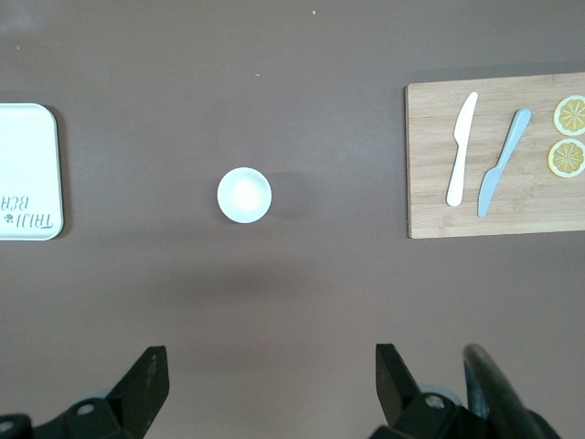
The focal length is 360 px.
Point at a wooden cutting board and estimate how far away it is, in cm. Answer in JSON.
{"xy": [533, 200], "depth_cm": 55.1}
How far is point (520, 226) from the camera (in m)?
0.557
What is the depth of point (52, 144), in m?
0.568
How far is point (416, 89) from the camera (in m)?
0.536
